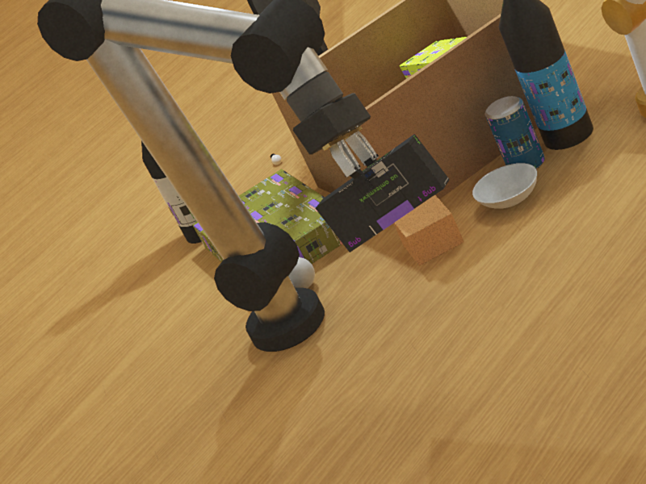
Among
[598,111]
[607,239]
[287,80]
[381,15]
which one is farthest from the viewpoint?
[381,15]

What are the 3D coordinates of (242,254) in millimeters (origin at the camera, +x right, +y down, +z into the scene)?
(-124, 19, 2241)

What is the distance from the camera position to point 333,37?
130.54 inches

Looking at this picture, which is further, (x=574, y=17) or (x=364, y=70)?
(x=574, y=17)

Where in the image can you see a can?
(514, 132)

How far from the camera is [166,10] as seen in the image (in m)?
2.060

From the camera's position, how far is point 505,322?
2.116m

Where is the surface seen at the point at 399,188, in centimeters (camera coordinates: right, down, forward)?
(10.7, -7.5, 203.7)

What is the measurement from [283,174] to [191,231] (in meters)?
0.204

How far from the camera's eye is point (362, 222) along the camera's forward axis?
81.58 inches

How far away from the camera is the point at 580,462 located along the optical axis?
1803mm

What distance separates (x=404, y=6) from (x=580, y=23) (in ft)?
1.231

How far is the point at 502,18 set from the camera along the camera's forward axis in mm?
2374

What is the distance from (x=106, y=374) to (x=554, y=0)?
1224 millimetres

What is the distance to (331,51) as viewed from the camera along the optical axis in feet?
8.704

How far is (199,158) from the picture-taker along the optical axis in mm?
2183

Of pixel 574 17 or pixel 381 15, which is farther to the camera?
pixel 574 17

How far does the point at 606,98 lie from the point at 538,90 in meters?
0.198
